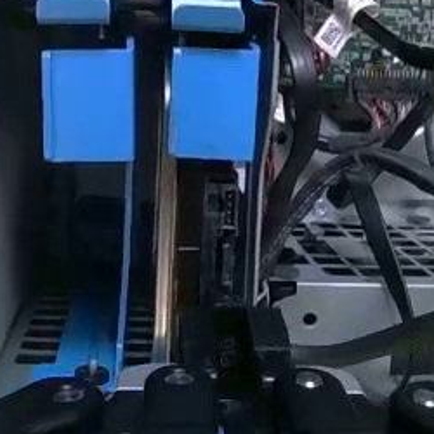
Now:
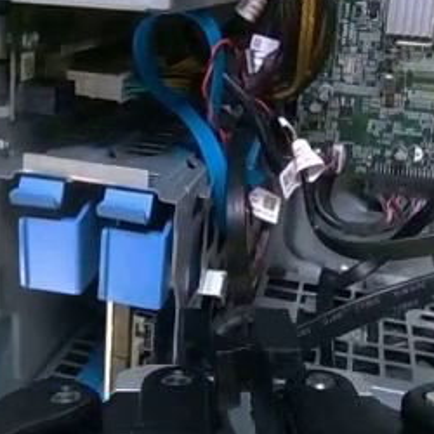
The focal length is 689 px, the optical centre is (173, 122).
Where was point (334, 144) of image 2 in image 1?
hidden
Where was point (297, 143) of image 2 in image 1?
out of view
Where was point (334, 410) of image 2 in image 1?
on the gripper
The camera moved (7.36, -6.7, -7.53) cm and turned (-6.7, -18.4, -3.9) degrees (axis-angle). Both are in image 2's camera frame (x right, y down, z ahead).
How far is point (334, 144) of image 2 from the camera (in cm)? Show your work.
In image 1: hidden, so can't triangulate
Depth by eye ≈ 33.1 cm
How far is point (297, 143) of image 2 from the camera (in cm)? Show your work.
In image 1: out of view, so can't triangulate
Depth by eye ≈ 25.9 cm
